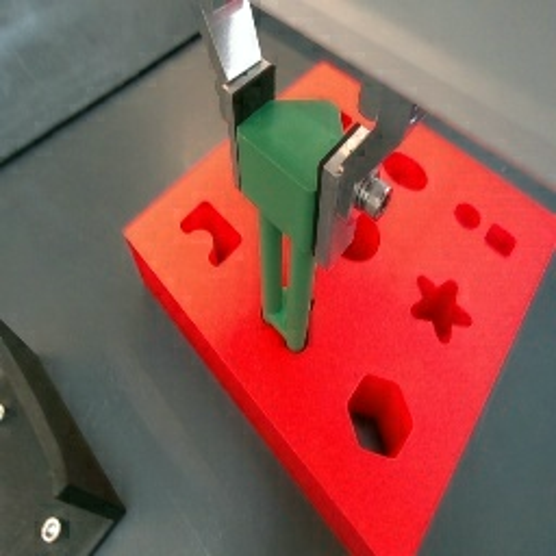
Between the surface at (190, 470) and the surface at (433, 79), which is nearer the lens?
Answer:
The surface at (433, 79) is nearer the lens.
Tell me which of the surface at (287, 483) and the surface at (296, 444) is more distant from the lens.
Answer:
It's the surface at (287, 483).
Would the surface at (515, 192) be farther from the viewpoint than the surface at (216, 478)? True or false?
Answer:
True
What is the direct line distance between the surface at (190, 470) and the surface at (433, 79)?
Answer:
That's roughly 21.4 cm.
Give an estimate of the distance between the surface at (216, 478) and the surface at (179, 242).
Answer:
About 12.1 cm.
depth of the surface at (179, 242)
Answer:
About 23.6 cm.
